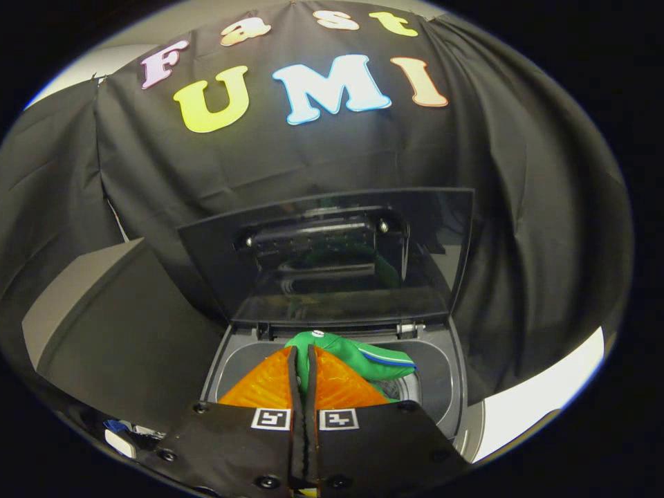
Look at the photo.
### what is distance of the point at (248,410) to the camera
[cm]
5.7 centimeters

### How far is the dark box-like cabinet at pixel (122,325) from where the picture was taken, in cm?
19.3 centimeters

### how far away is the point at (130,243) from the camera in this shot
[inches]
10.5 inches

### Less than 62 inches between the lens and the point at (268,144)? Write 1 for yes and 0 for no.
1

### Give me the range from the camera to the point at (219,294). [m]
0.309 meters

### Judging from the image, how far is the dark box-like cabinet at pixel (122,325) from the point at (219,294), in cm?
17.0 centimeters

